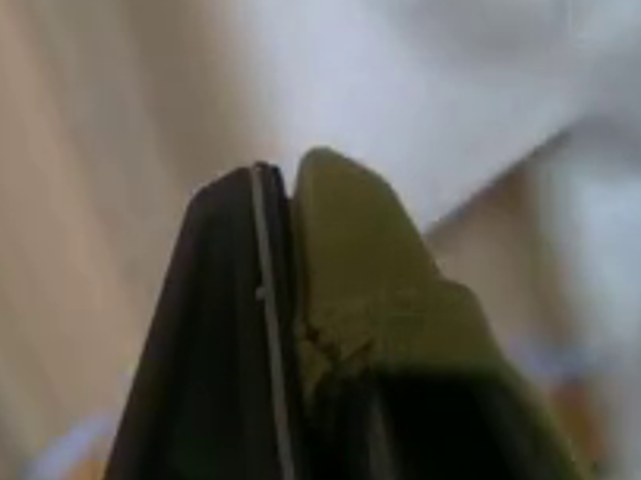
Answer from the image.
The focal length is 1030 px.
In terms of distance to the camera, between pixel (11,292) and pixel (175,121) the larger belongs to pixel (11,292).
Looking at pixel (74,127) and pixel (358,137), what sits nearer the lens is pixel (358,137).
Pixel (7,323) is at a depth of 980 mm.
